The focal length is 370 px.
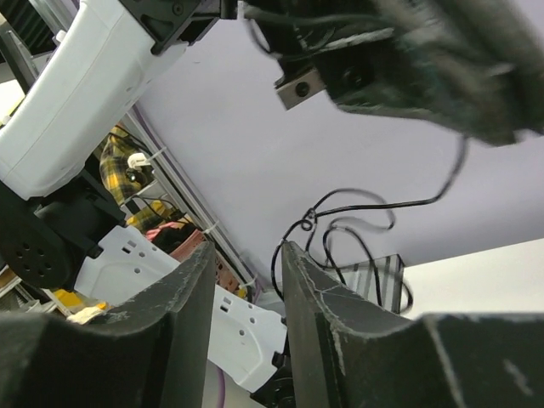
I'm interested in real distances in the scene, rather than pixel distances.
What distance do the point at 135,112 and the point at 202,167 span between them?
0.153 m

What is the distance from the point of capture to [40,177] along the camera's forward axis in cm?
27.5

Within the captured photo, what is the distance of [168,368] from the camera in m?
0.063

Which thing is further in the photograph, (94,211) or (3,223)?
(94,211)

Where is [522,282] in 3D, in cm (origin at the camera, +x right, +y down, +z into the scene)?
(29.8, 9.4, 45.3)

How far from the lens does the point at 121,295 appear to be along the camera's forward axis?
12.63 inches

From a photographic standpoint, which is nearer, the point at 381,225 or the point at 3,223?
the point at 3,223

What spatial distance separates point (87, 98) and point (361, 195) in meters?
0.448

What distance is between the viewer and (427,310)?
493 mm

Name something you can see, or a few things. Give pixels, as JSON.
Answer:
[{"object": "black cable", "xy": [335, 223]}]

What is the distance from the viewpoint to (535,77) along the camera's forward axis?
6.6 centimetres

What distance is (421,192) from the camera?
1.840 ft

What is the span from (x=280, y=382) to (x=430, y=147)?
1.218 ft

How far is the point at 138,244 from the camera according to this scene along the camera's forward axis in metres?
0.342

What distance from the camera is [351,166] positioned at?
0.574 m

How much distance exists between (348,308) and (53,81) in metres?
0.251

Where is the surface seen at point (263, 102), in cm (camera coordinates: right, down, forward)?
(-1.4, -15.6, 56.6)

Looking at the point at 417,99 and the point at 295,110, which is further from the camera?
the point at 295,110
